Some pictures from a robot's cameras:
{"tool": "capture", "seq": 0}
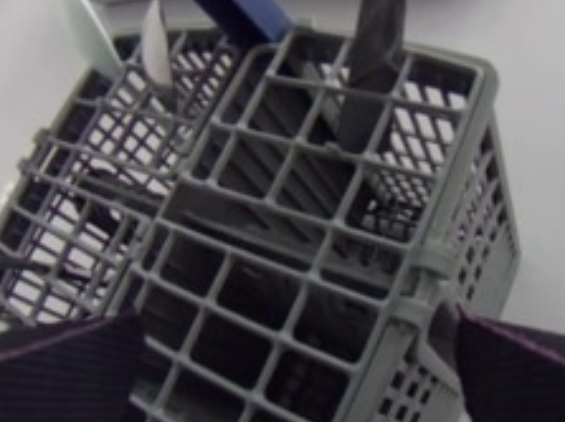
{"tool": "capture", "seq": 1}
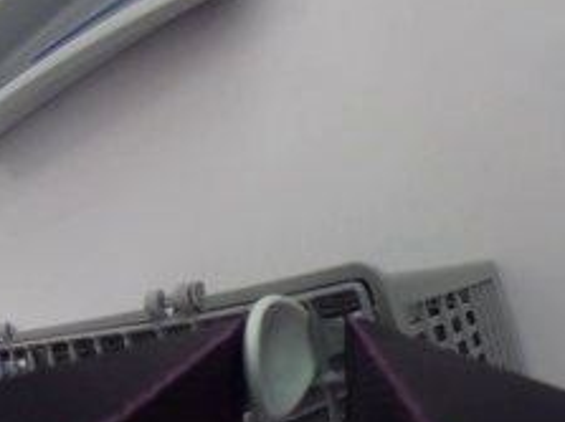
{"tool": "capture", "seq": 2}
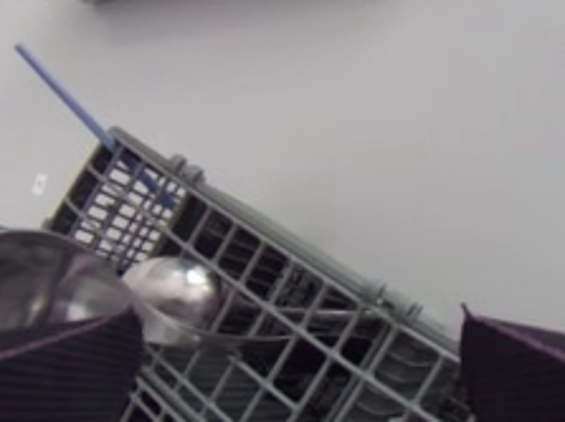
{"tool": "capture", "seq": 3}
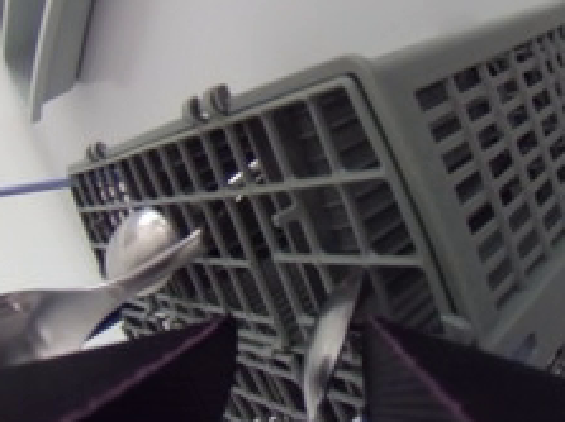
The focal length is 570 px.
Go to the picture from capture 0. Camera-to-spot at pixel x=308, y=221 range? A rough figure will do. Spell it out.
fourteen centimetres
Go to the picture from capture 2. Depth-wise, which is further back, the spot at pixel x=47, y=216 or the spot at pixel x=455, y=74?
the spot at pixel x=47, y=216
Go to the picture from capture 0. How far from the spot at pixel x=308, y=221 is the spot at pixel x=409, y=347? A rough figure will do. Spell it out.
four centimetres
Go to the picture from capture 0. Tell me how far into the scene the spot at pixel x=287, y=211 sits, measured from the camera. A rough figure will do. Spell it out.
fourteen centimetres
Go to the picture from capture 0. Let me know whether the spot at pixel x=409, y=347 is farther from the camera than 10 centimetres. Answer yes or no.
yes
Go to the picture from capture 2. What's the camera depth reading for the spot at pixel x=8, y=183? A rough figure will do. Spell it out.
fifty centimetres
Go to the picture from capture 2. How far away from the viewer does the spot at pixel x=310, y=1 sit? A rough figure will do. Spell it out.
thirty-eight centimetres
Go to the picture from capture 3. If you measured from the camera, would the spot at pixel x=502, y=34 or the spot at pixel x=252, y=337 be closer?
the spot at pixel x=502, y=34
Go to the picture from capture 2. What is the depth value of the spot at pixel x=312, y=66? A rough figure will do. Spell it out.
thirty-six centimetres
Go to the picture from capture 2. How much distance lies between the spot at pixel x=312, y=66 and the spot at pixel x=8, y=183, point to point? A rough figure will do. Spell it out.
thirty-two centimetres
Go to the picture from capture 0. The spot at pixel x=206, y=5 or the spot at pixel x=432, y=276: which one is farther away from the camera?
the spot at pixel x=206, y=5
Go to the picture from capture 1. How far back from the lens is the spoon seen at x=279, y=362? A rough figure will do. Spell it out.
eleven centimetres
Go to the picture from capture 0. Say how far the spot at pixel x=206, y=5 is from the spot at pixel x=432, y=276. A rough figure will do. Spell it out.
nine centimetres
